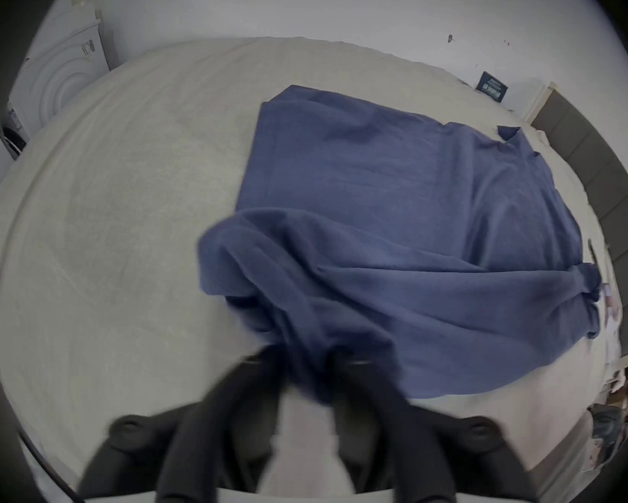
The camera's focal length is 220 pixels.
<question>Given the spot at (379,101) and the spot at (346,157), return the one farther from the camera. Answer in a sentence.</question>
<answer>The spot at (379,101) is further.</answer>
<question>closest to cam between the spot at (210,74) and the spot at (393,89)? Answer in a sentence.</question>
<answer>The spot at (210,74) is closer.</answer>
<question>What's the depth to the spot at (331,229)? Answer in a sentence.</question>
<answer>The depth is 15.7 centimeters.</answer>
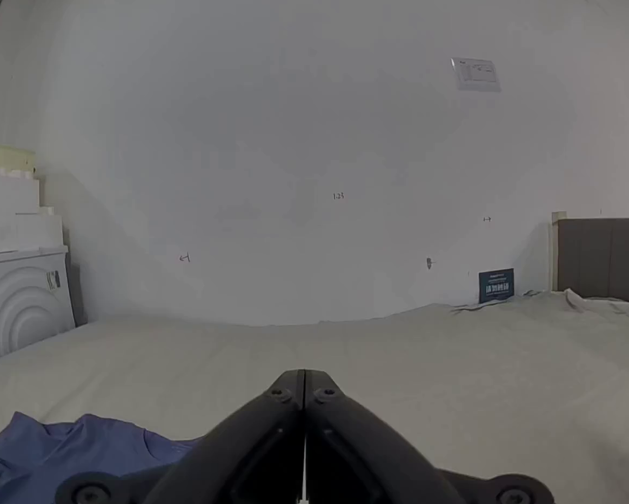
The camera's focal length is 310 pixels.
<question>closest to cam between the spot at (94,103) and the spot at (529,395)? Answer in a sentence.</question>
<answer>The spot at (529,395) is closer.</answer>
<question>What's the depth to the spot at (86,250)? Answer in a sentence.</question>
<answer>The depth is 122.0 centimeters.</answer>
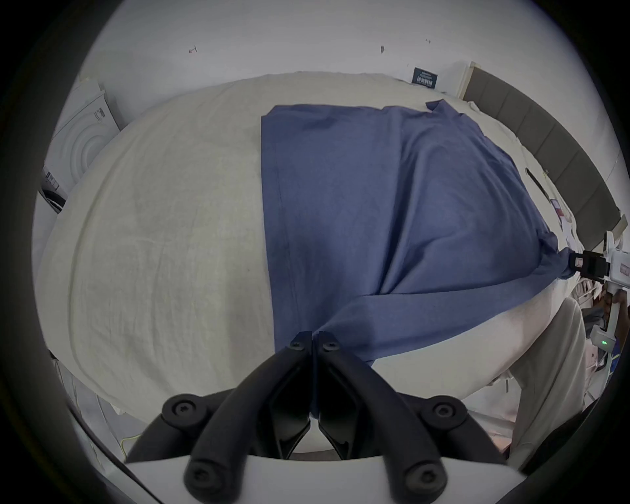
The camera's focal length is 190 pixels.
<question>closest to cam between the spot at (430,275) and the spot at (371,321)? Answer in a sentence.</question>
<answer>The spot at (371,321) is closer.</answer>
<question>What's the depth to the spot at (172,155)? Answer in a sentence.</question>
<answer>The depth is 23.7 centimeters.</answer>
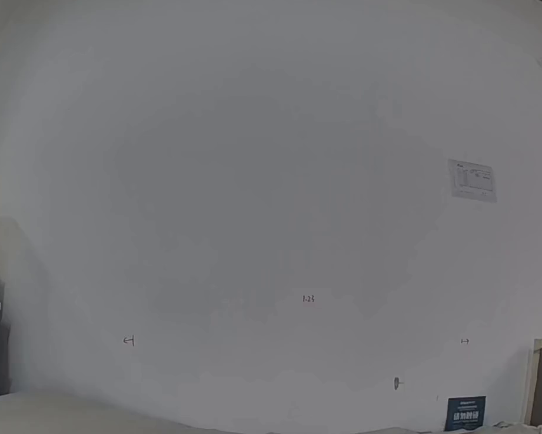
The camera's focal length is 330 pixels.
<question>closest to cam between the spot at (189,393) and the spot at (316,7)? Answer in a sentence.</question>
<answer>The spot at (189,393) is closer.</answer>
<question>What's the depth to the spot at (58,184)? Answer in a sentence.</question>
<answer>The depth is 128.4 centimeters.</answer>
